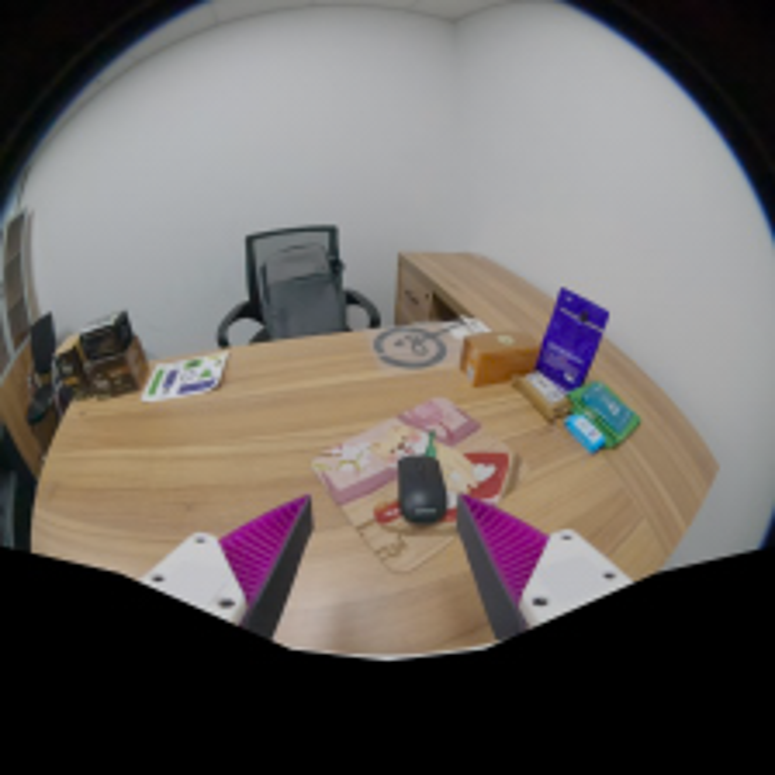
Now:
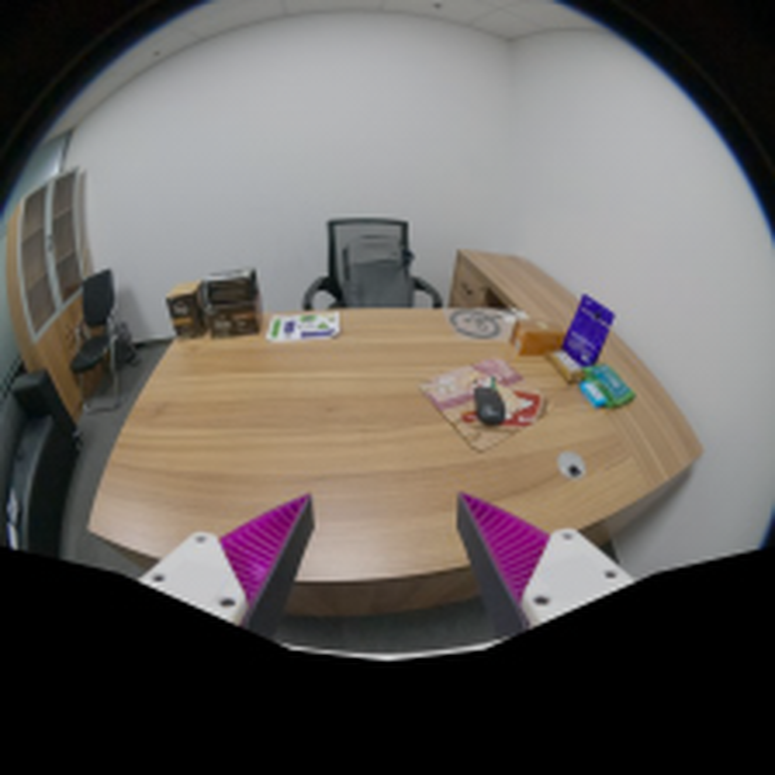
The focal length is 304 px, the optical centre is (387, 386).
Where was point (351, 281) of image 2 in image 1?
[271, 305]
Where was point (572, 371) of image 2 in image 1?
[554, 403]
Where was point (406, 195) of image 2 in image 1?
[339, 198]
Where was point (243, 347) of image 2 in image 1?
[121, 411]
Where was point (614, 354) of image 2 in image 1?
[607, 366]
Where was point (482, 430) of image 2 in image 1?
[408, 536]
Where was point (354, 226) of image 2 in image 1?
[275, 239]
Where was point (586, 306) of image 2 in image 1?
[566, 304]
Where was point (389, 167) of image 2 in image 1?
[317, 169]
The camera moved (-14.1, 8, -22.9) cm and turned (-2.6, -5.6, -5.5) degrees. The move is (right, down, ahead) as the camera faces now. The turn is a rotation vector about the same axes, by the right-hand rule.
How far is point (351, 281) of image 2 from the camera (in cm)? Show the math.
Same point in image 1: (271, 305)
Lens distortion: too large to triangulate
Depth by eye ≈ 134.4 cm
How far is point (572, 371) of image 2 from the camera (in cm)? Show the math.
Same point in image 1: (554, 403)
Lens distortion: too large to triangulate
Depth by eye ≈ 68.3 cm
